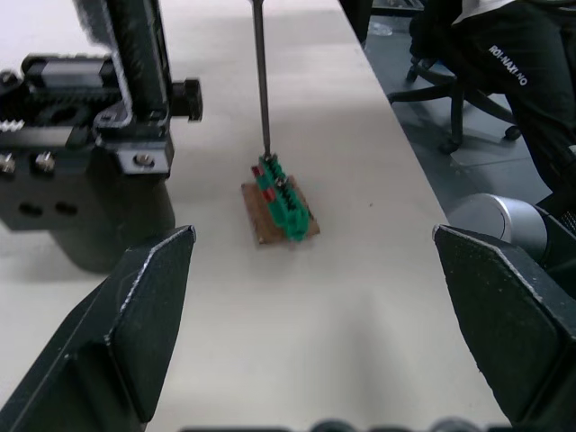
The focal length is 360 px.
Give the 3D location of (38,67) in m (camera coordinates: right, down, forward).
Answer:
(-0.084, -0.049, 0.119)

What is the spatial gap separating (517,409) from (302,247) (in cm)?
9.7

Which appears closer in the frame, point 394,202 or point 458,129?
point 394,202

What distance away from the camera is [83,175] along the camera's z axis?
0.307ft

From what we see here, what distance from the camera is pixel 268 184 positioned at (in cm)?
16.1

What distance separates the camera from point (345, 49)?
0.276 metres

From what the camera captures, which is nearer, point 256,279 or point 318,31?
point 256,279

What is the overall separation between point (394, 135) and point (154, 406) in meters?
0.184

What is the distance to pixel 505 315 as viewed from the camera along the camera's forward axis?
0.070 metres

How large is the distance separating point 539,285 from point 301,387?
0.263 ft

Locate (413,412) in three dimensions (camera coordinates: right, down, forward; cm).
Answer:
(4.1, 6.4, 11.3)

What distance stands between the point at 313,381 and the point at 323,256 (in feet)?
0.168

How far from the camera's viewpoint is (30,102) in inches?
4.59

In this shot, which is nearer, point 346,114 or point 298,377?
point 298,377

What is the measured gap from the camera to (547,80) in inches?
33.64

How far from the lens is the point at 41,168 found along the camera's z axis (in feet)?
0.309

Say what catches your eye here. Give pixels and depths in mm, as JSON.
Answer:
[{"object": "black assembly", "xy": [91, 179], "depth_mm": 96}]

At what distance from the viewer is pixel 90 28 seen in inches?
3.29
